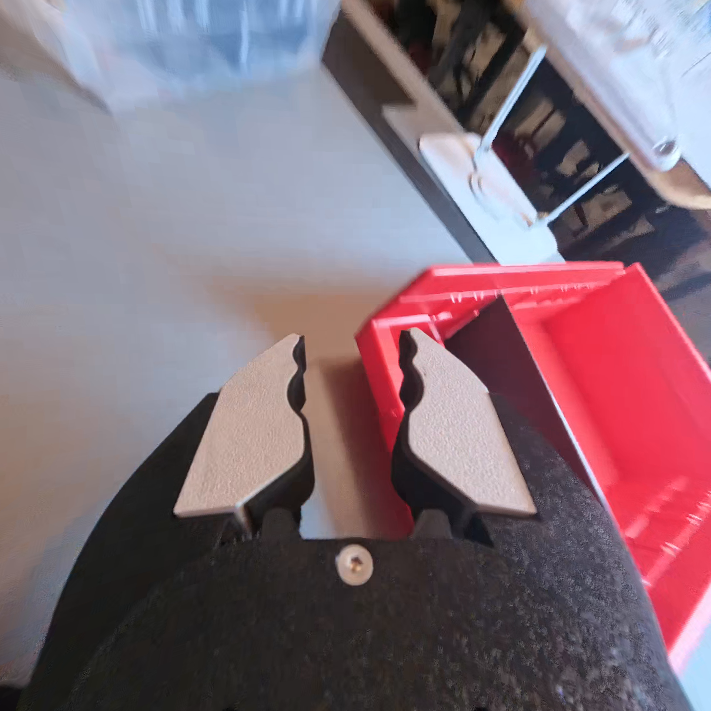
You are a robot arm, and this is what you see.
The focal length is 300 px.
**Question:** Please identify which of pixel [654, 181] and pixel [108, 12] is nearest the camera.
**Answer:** pixel [108, 12]

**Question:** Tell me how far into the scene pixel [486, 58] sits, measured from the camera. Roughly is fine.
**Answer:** ~218 centimetres

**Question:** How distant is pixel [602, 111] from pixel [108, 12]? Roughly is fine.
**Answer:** ~40 centimetres

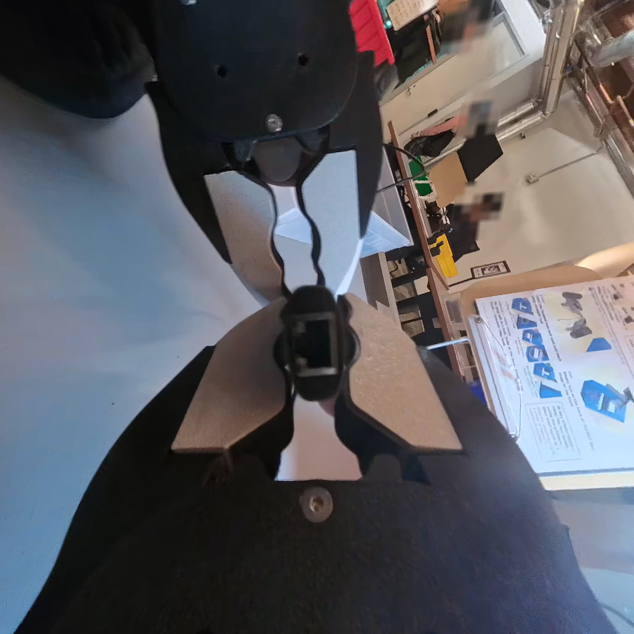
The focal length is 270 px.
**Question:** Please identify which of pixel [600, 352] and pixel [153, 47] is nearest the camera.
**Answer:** pixel [153, 47]

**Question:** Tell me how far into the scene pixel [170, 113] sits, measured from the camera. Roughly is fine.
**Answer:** ~10 centimetres

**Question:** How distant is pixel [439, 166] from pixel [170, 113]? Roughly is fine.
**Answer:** ~237 centimetres

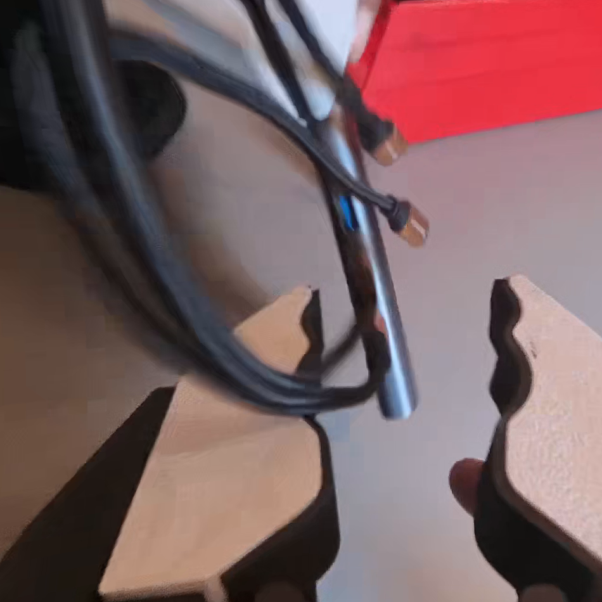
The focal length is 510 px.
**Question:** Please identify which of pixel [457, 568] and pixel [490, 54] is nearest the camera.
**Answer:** pixel [457, 568]

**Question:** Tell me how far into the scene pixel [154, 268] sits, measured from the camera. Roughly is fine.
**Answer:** ~8 centimetres

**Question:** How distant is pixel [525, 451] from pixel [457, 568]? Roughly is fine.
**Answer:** ~16 centimetres

